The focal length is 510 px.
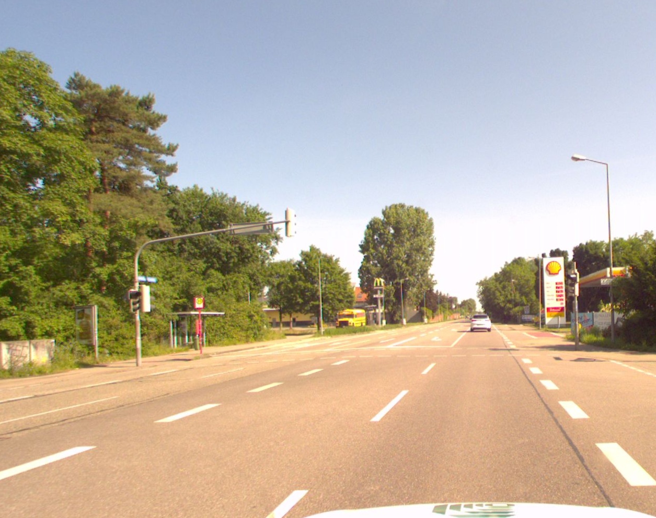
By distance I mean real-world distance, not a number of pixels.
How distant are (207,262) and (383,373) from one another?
37503 mm

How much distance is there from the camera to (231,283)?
51.3 metres

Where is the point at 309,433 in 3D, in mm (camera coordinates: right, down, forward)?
(-197, 2281, 6835)

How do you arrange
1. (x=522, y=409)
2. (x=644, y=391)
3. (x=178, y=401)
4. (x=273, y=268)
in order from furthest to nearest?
1. (x=273, y=268)
2. (x=178, y=401)
3. (x=644, y=391)
4. (x=522, y=409)

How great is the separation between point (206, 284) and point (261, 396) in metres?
35.7

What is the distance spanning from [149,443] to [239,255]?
49304 mm

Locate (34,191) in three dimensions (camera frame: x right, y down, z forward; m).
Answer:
(-12.65, -2.80, 28.09)

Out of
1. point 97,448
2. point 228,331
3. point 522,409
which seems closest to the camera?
point 97,448

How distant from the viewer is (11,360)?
23680mm

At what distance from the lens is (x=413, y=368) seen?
14325 millimetres

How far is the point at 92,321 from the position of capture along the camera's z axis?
28462 millimetres

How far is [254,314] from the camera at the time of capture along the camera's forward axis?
44.3m

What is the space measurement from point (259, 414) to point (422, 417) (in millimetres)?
2681

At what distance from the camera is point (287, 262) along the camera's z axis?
7020 centimetres

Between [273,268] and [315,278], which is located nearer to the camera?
[315,278]

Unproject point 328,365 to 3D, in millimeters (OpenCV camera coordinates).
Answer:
(121, 3331, 16341)

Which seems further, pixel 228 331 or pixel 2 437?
pixel 228 331

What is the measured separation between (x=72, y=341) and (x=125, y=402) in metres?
19.6

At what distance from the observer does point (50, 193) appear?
2813 cm

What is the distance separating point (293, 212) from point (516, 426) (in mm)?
18241

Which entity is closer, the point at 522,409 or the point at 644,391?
the point at 522,409

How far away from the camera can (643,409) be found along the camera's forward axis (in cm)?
650

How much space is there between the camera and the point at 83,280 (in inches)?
1431
